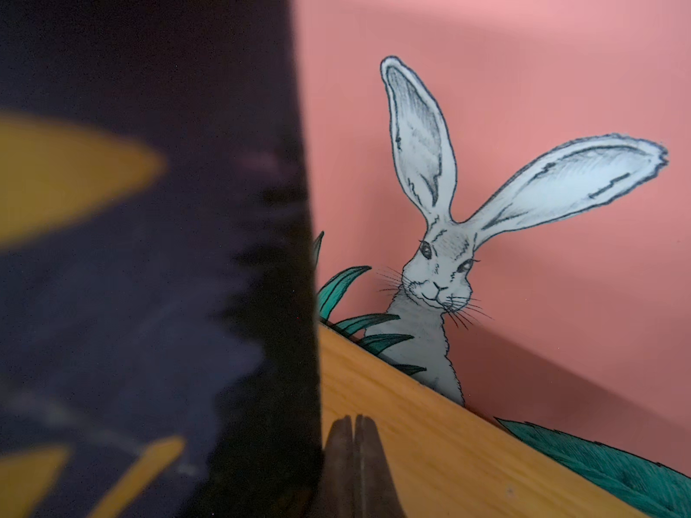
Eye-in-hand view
The point at column 639, row 497 lies at roughly eleven inches from the camera.
The point at column 370, row 225 lies at roughly eleven inches from the camera.
The point at column 526, row 469 lies at roughly four inches from the camera.
The point at column 546, row 242 lies at roughly eight inches from the camera.
The point at column 408, row 383 lies at roughly five inches from the camera.
